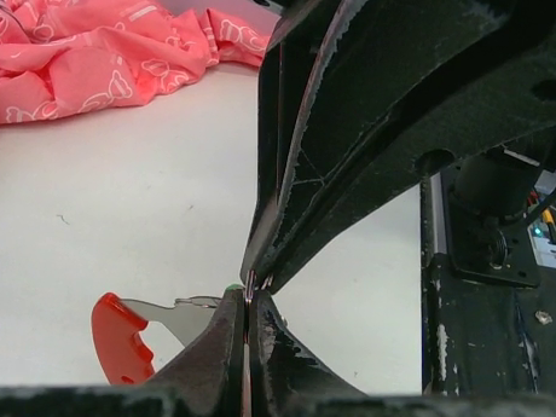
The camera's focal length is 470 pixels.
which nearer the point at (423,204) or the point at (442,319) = the point at (442,319)
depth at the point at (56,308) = 32.9 centimeters
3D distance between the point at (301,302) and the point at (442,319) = 10.6 centimeters
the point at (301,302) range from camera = 35.4 centimeters
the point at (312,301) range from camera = 35.6 centimeters
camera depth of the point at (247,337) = 10.7 centimeters
